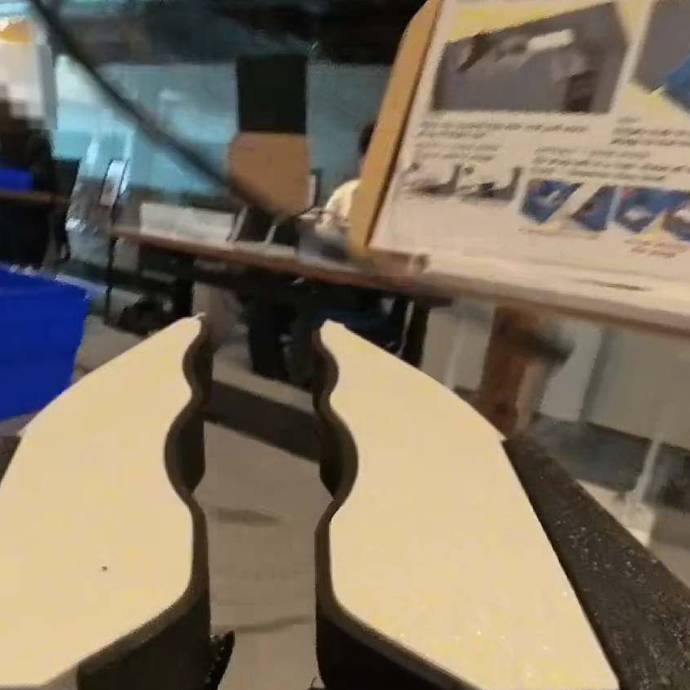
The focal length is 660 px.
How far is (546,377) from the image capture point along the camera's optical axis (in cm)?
371.0

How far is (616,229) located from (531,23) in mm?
166

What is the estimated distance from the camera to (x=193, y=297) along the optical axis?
2696 mm

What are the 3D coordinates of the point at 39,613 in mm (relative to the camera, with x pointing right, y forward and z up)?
(-32, 64, -28)

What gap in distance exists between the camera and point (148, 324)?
2.787 m

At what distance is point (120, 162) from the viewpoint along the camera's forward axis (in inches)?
158.39

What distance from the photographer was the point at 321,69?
15.016ft

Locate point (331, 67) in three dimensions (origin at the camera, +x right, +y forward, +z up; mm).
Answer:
(-124, 4542, 1858)

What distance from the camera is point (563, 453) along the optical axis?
316.6cm

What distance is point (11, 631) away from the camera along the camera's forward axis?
0.203 feet

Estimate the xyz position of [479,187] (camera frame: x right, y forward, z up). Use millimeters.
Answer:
(90, 485, 110)

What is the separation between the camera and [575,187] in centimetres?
46.0

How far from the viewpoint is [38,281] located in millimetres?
549
